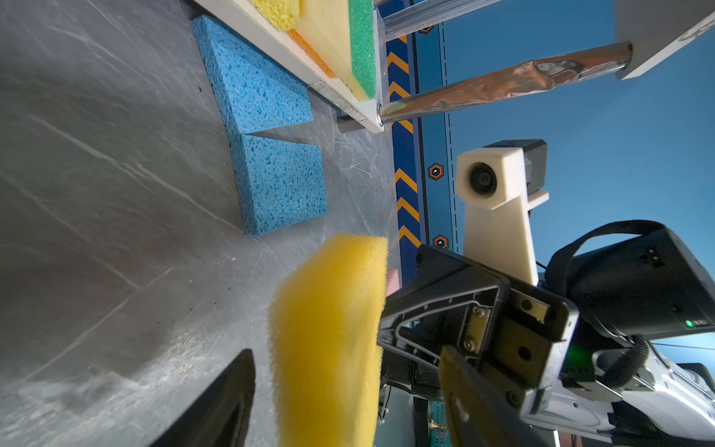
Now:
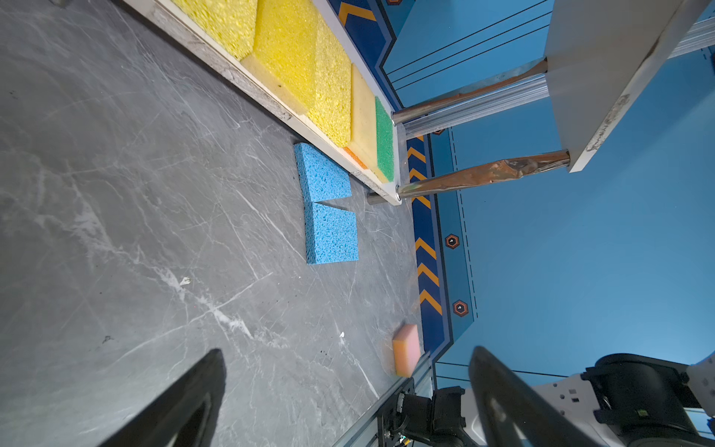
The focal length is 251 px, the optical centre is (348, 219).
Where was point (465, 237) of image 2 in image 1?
[450, 167]
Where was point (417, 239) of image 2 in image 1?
[397, 171]
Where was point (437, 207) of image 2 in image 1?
[420, 132]
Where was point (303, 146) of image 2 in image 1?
[209, 25]
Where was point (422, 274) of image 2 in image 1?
[402, 209]
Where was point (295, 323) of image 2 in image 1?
[232, 327]
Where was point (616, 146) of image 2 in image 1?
hidden
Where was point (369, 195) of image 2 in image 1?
[340, 118]
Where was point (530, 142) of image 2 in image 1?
[538, 44]
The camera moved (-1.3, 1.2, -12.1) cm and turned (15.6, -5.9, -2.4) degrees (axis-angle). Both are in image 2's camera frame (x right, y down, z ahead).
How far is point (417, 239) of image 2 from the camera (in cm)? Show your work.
Match in image 1: (397, 171)
Lens distortion: small
With the camera's turn undone = (397, 171) rotated by (-15.6, 5.9, 2.4) degrees = (424, 242)
Disparity in x = 424 - 417 = 7 px, too small to triangulate
Estimated depth ~ 88.2 cm
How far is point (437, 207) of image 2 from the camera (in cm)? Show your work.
Match in image 1: (420, 132)
Lens distortion: small
With the camera's turn undone = (420, 132) rotated by (-15.6, 5.9, 2.4) degrees = (446, 205)
Disparity in x = 446 - 437 = 9 px, too small to triangulate
Estimated depth ~ 87.2 cm
